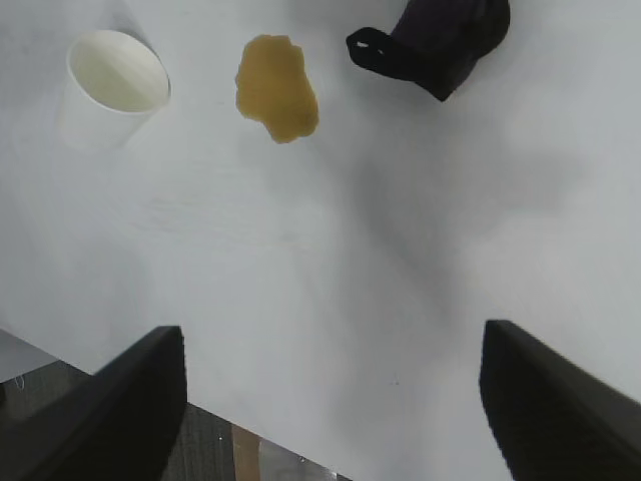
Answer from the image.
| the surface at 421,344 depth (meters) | 0.310 |
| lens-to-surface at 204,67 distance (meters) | 0.371 |
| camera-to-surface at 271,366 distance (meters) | 0.379 |
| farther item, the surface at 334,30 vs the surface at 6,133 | surface at 6,133 |
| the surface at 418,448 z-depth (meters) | 0.322 |
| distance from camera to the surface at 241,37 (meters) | 0.345 |
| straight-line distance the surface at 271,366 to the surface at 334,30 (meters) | 0.235 |
